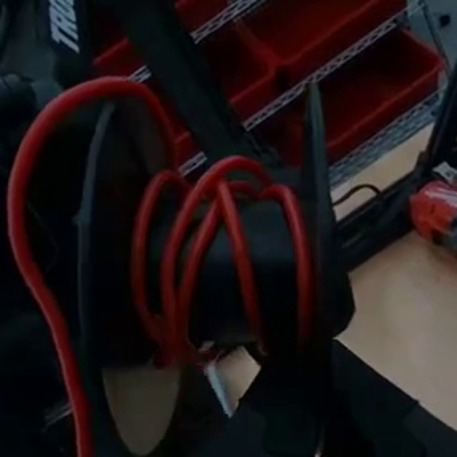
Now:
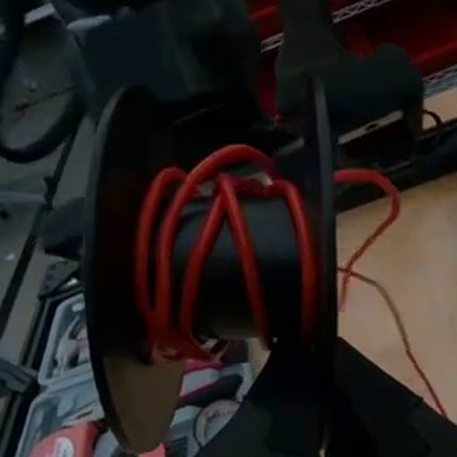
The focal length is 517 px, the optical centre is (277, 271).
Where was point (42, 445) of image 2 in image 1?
out of view
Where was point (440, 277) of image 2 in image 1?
[415, 340]
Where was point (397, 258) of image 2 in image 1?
[371, 330]
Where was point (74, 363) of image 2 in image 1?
out of view
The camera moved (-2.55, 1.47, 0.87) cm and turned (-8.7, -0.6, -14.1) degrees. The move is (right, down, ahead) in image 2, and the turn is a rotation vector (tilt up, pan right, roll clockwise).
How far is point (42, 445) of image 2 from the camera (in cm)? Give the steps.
Same point in image 1: out of view, so can't triangulate
Depth ≈ 41.2 cm
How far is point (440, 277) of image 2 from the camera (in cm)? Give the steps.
Same point in image 1: (415, 340)
Lens distortion: small
With the camera's turn undone = (415, 340) rotated by (8.7, 0.6, 14.1) degrees = (408, 294)
Parallax in x = 408 - 440 = -32 px
Pixels from centre = 408 - 277 = 131 px
Depth = (focal length × move right - pixels from centre × move ahead) / parallax = (517 × (-2.55) - 131 × 0.87) / (-32) = (-1318.35 - 113.97) / (-32) = -1432.32 / (-32) = 44.8 cm
